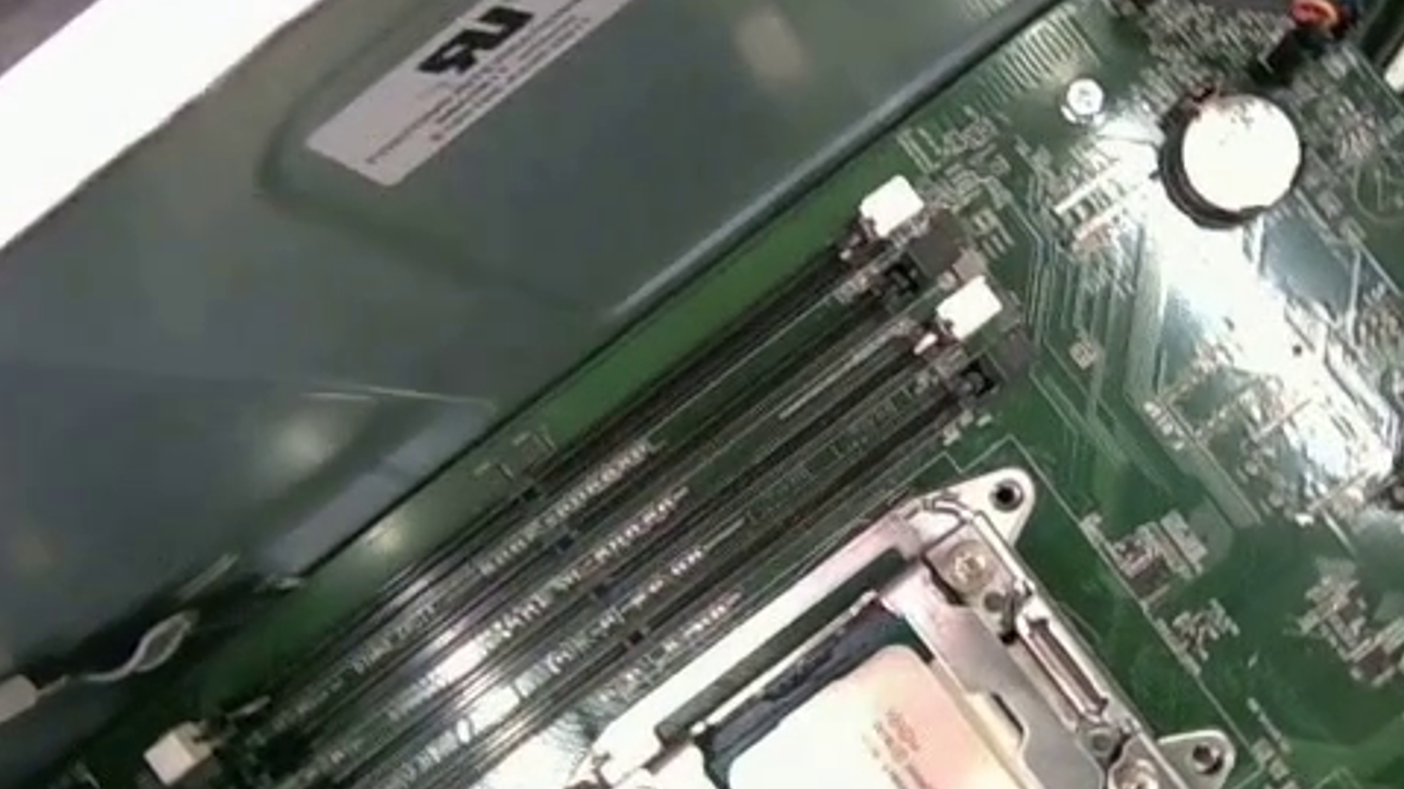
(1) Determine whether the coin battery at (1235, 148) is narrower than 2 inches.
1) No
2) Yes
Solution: 2
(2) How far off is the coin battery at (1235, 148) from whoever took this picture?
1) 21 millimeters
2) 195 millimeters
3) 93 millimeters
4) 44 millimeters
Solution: 2
